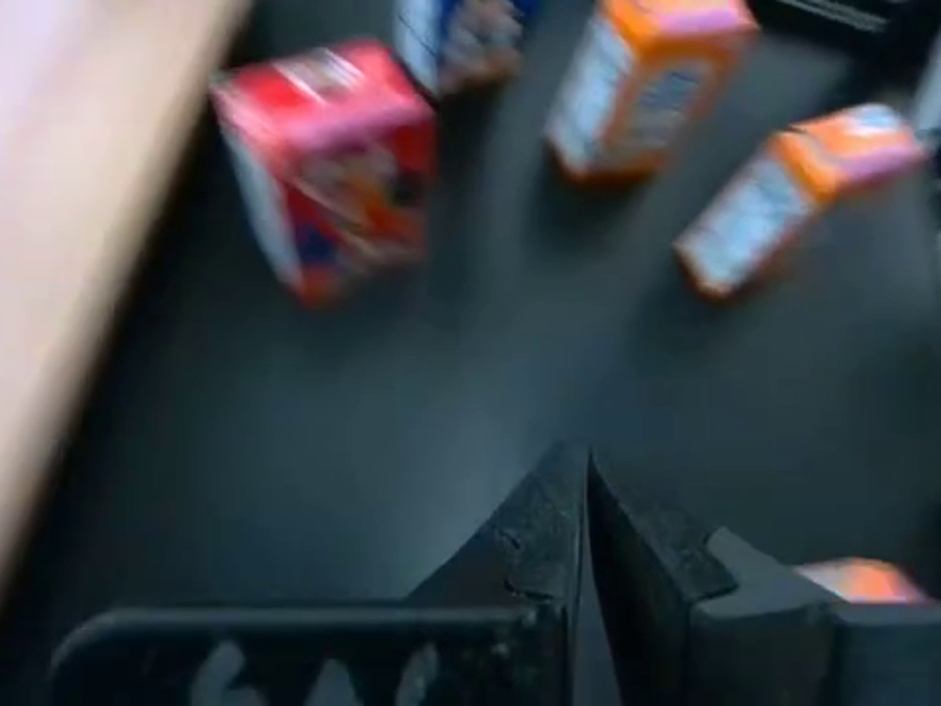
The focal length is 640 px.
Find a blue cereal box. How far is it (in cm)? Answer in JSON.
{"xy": [457, 36], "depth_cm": 39.0}
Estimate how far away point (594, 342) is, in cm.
38.7
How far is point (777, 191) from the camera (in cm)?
33.7
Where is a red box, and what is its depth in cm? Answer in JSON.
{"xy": [322, 110], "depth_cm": 25.2}
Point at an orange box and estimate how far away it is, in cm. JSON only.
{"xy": [855, 148], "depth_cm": 32.5}
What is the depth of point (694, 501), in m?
0.363
